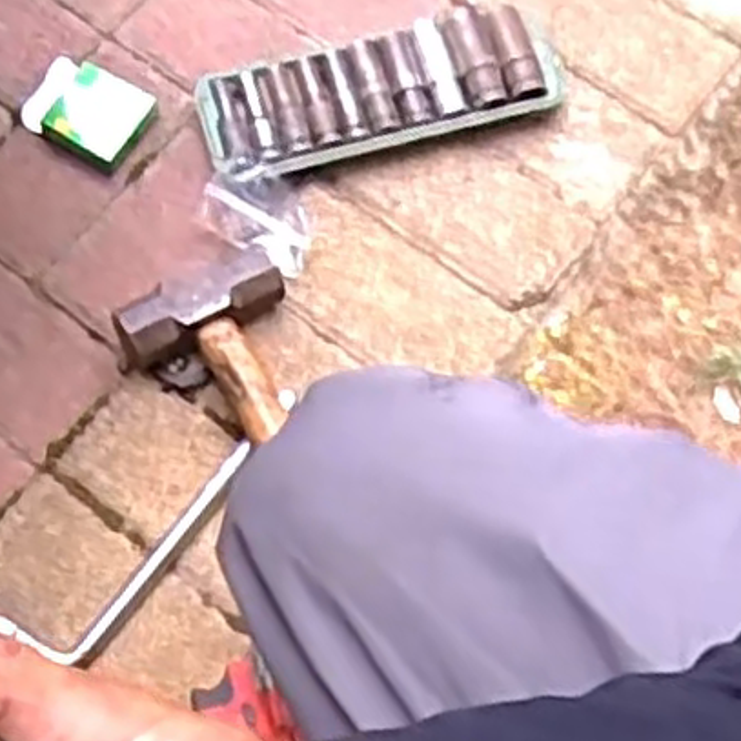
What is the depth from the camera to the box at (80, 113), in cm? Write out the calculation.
Edges: (37, 86), (137, 141)
Physical size across the view ≈ 8.8 cm
Apparent size = √((137 − 37)² + (141 − 86)²) = 114 px
Focal length ≈ 1200 px
Distance = focal length × physical size / apparent size = 1200 × 8.8 / 114 = 92.6 cm
